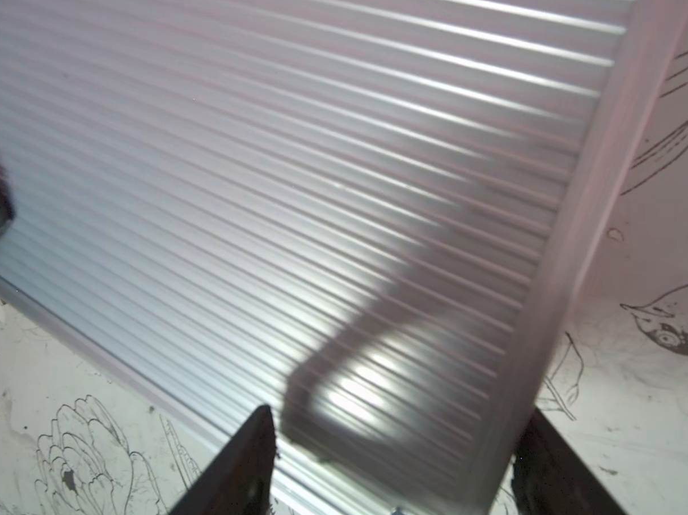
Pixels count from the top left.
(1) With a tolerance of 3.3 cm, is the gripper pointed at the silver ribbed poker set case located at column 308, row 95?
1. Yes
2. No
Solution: 2. No
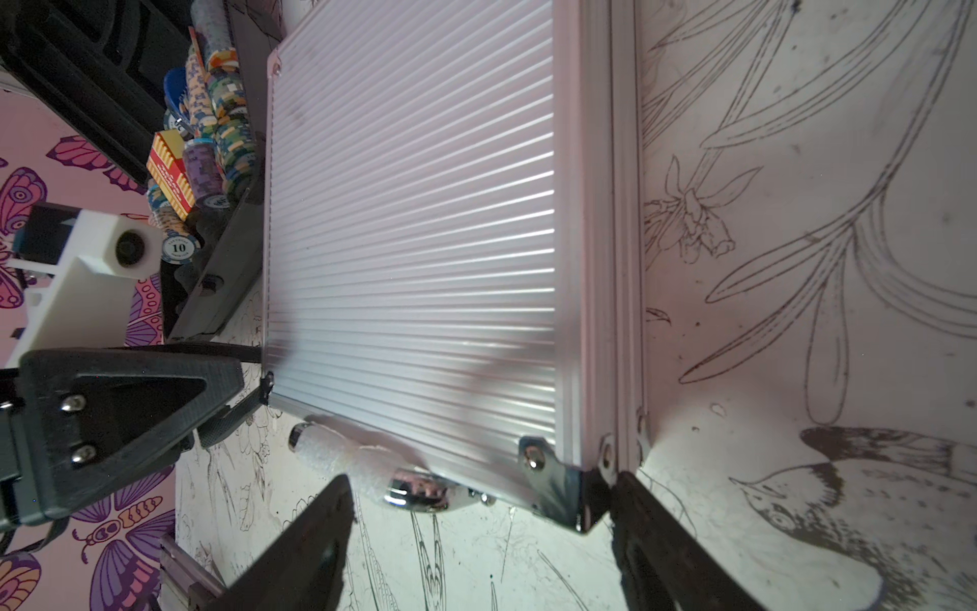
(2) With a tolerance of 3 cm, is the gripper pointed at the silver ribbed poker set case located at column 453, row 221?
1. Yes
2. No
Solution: 2. No
